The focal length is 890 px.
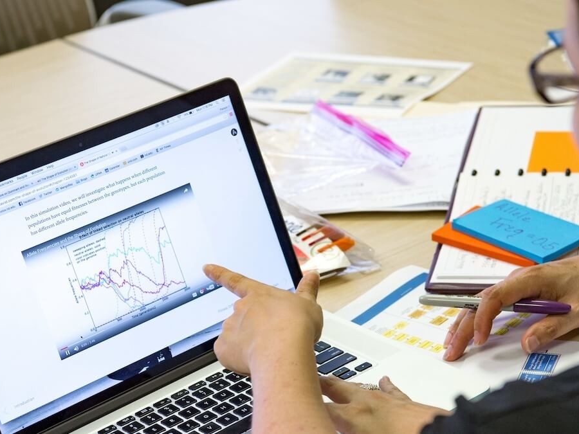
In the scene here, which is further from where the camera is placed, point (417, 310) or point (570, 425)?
point (417, 310)

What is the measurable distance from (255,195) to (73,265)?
22cm

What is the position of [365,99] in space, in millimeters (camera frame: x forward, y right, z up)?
(1612, 136, 211)

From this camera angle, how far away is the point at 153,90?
1763 millimetres

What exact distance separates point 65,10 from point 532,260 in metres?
1.79

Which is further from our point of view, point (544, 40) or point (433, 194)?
point (544, 40)

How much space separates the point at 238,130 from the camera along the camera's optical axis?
0.99m

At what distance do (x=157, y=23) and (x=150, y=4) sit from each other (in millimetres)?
300

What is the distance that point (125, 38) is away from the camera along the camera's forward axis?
2083 mm

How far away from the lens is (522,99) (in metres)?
1.54

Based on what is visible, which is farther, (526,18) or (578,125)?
(526,18)

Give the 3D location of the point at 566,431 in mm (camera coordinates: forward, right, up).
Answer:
(616, 190, -147)

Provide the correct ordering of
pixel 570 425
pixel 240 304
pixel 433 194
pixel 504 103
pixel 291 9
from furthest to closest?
1. pixel 291 9
2. pixel 504 103
3. pixel 433 194
4. pixel 240 304
5. pixel 570 425

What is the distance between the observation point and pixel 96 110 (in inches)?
67.5

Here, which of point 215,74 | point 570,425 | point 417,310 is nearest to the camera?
point 570,425

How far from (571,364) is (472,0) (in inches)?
50.8

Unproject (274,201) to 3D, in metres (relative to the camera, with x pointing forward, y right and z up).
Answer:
(0.99, -0.02, 0.02)

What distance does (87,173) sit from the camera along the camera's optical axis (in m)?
0.91

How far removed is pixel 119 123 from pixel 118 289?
172mm

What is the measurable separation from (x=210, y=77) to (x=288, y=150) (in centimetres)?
40

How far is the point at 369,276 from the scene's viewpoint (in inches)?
44.5

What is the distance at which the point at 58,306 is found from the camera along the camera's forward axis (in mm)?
880

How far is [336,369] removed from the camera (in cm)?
92
